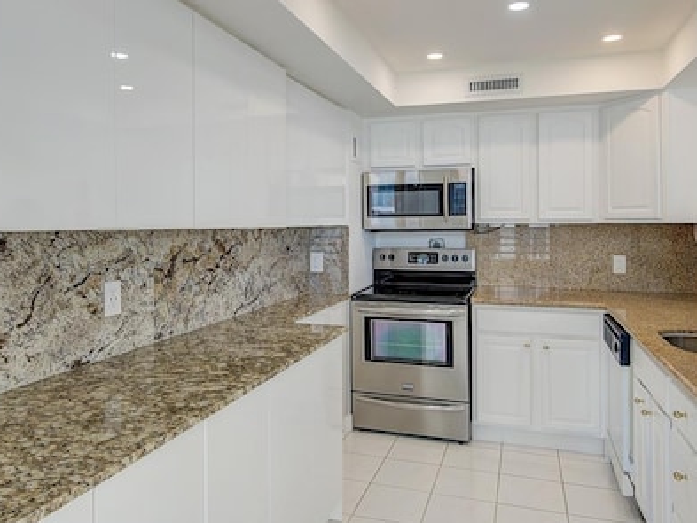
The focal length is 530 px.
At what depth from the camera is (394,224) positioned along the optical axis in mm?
3726

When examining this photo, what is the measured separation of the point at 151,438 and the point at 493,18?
2.38 meters

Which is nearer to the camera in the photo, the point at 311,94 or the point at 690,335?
the point at 690,335

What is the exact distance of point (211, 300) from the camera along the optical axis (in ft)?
8.38

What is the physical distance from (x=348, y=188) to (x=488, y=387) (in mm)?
1574

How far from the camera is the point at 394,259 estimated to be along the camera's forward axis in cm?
405

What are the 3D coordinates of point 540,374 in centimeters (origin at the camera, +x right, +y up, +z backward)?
(117, -69, -328)

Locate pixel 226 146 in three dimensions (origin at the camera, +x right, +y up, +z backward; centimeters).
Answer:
(-49, 46, -207)

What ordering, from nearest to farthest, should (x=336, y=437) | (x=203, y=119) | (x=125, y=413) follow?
(x=125, y=413) → (x=203, y=119) → (x=336, y=437)

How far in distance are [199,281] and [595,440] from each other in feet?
8.28

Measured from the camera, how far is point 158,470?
1.26 m

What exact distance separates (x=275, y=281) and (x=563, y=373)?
5.96 ft

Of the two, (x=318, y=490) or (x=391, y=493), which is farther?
(x=391, y=493)

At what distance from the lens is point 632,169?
10.7 ft

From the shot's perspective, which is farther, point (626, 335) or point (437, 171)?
point (437, 171)

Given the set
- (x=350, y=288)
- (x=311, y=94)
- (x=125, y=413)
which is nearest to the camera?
(x=125, y=413)

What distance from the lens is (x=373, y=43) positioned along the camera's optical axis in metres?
2.89

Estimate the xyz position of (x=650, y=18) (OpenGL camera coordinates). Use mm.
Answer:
(1488, 1202, -2570)

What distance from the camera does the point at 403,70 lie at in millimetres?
3408

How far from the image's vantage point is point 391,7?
2424 mm

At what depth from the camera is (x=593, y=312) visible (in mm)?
3143

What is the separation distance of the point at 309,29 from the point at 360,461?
2.34m

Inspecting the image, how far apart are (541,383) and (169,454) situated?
2.57 m
